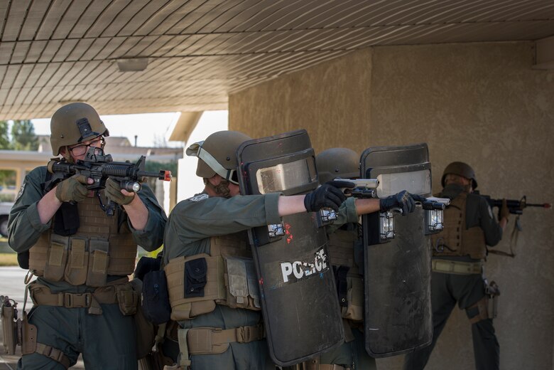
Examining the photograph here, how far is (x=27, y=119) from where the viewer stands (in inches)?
522

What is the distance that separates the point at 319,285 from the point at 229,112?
8.00 m

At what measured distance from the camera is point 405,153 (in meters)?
4.21

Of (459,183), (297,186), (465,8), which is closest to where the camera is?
(297,186)

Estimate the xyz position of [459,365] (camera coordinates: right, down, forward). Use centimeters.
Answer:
(159, 157, 728)

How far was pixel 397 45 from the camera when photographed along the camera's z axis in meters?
7.11

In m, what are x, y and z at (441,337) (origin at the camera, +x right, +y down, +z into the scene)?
(1.43, 1.33, 7.29)

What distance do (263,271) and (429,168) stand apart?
3.92ft

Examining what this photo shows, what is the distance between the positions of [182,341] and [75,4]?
2563mm

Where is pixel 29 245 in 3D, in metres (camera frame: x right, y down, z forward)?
(-1.22, 0.29, 4.11)

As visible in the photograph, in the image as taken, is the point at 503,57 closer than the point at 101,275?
No

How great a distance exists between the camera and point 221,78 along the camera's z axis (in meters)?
9.72

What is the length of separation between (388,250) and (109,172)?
1.41 metres

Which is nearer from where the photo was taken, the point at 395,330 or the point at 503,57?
the point at 395,330

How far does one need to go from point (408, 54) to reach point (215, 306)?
405 centimetres

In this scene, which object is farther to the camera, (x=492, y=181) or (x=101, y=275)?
(x=492, y=181)

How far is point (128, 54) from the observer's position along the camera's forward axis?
7.47m

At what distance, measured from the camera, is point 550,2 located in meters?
5.58

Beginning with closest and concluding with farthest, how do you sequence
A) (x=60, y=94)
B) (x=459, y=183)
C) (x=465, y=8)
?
(x=465, y=8) < (x=459, y=183) < (x=60, y=94)

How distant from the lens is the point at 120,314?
14.2ft

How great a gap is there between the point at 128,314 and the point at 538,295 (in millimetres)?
4154

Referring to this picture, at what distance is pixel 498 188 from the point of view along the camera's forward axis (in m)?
7.22

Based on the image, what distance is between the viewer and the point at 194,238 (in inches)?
145
